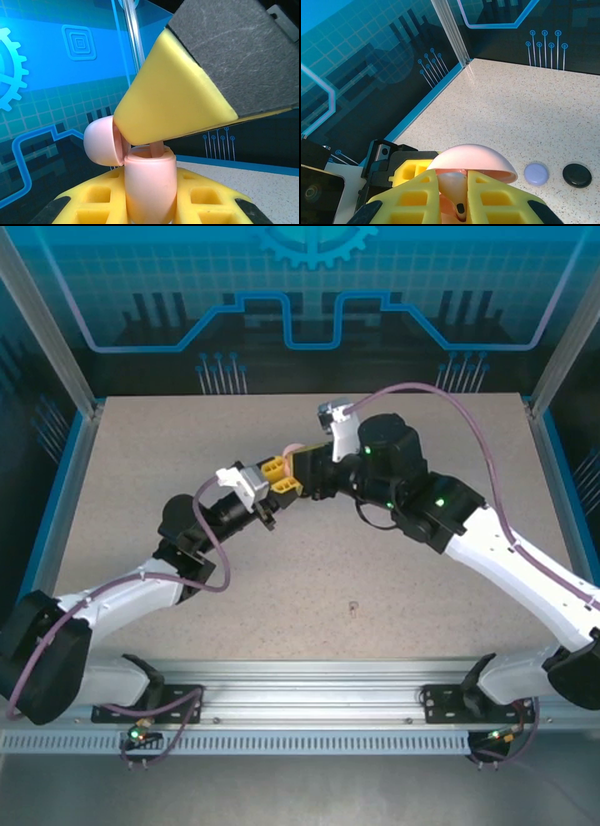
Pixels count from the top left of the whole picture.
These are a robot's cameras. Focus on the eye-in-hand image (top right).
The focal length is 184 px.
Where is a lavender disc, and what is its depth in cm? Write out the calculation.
Location: (536, 173)
Edges: (536, 162), (536, 186)
Apparent size = 186 − 162 = 24 px
Physical size ≈ 5.0 cm
Distance from the camera = focal length × physical size ÷ apparent size = 184 × 5.0 ÷ 24 = 38.3 cm
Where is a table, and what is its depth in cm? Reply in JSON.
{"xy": [525, 107], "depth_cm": 54.1}
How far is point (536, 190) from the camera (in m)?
0.390
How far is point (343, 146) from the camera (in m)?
0.637
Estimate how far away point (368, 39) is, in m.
0.589
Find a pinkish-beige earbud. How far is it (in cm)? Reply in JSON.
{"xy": [456, 190], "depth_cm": 8.4}
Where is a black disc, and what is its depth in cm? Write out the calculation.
Location: (577, 175)
Edges: (572, 186), (581, 165)
Apparent size = √((581 − 572)² + (186 − 165)²) = 23 px
Physical size ≈ 4.7 cm
Distance from the camera = focal length × physical size ÷ apparent size = 184 × 4.7 ÷ 23 = 37.6 cm
